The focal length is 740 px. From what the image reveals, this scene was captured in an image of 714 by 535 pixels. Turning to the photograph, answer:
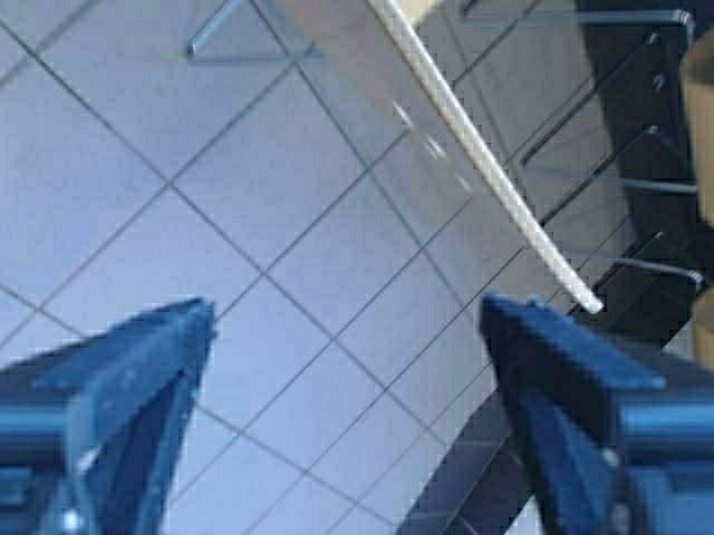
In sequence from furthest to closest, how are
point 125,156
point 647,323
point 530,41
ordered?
1. point 647,323
2. point 530,41
3. point 125,156

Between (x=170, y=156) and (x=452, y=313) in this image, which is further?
(x=452, y=313)

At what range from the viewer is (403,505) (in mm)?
1991

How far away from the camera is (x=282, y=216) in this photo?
4.134 feet

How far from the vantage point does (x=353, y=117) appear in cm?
123.4

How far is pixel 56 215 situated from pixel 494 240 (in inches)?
36.90

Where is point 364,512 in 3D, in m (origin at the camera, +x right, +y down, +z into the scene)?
(0.010, 0.570, 1.876)

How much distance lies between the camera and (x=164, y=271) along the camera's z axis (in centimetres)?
119.1

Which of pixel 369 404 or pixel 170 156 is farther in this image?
pixel 369 404

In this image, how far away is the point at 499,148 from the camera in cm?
159.3

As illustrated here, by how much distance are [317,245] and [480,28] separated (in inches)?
19.71

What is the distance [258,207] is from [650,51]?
3.385 ft

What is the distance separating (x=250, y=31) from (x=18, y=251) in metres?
0.455

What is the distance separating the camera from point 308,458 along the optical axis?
1.649m

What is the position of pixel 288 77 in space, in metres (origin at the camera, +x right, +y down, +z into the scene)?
(-0.110, -0.325, 1.129)

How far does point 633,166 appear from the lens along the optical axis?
189.9 cm

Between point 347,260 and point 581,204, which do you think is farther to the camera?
point 581,204

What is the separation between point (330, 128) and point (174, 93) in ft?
0.910

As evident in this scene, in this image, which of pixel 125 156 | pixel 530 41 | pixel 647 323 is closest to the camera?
pixel 125 156

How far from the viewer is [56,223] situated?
41.36 inches

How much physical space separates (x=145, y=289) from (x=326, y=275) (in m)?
0.347

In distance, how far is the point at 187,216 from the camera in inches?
45.79

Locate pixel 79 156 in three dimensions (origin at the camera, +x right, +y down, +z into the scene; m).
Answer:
(-0.388, -0.184, 1.017)
